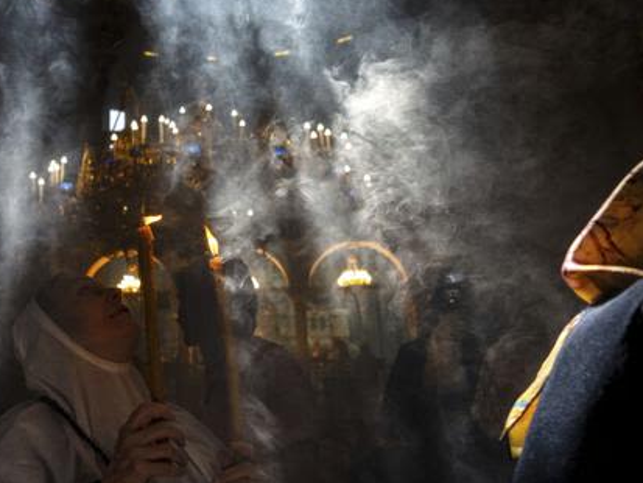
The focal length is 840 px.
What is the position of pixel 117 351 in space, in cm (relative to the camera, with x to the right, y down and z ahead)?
(-55, 29, 222)

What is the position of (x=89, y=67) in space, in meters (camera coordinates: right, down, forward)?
(-2.49, -1.86, 8.63)

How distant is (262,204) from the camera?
28.4 ft

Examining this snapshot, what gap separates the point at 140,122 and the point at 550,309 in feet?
10.7

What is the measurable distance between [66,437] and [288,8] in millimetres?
6515

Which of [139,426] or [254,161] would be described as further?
[254,161]

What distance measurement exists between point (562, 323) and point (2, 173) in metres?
5.68

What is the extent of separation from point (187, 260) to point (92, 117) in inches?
251

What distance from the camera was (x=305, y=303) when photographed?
8.76m

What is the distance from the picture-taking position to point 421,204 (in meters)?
8.18

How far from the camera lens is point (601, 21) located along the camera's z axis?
25.4 ft

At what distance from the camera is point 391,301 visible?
865cm

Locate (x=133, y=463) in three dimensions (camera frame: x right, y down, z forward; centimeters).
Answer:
(-41, 47, 179)

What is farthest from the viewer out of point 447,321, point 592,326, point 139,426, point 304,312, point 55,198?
point 304,312

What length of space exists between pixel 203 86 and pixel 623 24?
3.71 meters

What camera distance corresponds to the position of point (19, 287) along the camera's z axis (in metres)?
8.36

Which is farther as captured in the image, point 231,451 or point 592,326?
point 231,451

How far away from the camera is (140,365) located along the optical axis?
18.5ft

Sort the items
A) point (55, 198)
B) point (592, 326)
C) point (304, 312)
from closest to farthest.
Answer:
point (592, 326) < point (55, 198) < point (304, 312)

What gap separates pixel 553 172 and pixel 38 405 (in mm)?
6177

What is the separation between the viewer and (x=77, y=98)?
8.76 meters

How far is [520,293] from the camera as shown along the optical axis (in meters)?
6.99
